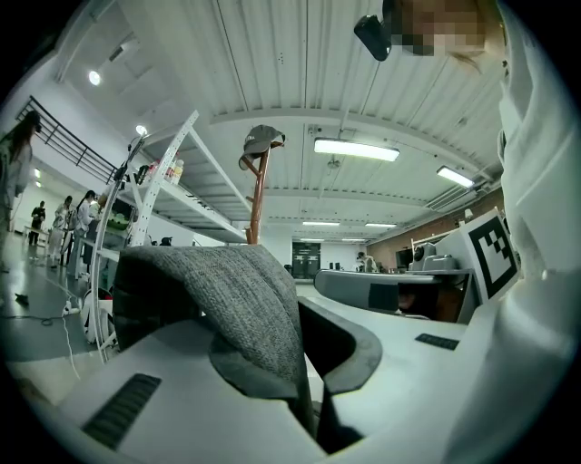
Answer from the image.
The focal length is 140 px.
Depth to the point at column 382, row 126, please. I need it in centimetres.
Approximately 125.4 cm.
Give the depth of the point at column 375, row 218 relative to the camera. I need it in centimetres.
Approximately 448.6 cm.
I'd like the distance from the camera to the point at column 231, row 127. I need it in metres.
Approximately 1.591 m.
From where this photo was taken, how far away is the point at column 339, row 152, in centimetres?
Approximately 158.1 cm.
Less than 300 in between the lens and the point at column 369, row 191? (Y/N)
Y.
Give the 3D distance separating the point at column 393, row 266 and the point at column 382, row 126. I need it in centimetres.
Approximately 547.9 cm.
